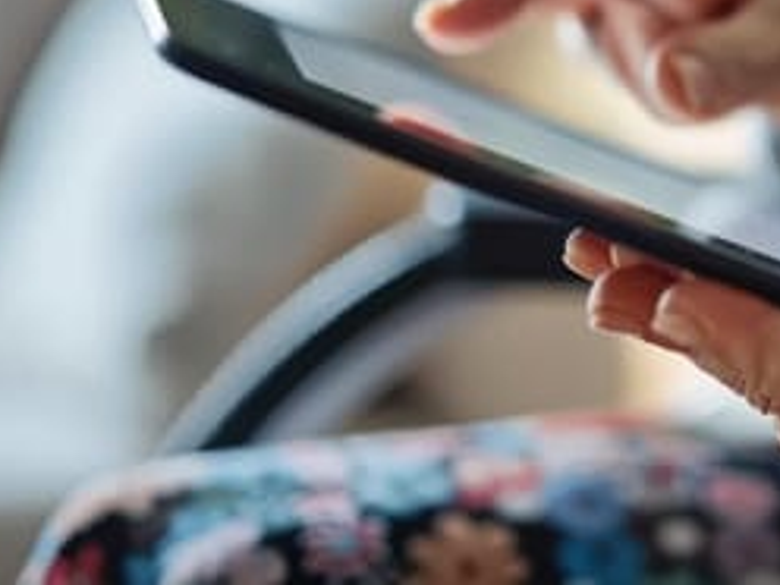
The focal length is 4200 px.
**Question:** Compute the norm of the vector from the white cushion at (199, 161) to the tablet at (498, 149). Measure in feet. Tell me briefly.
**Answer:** roughly 2.5 feet

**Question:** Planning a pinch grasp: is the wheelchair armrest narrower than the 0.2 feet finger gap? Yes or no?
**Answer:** Yes.

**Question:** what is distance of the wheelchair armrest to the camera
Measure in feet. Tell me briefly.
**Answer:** Around 4.6 feet.

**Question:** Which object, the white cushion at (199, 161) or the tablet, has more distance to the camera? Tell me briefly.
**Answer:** The white cushion lies farther out.

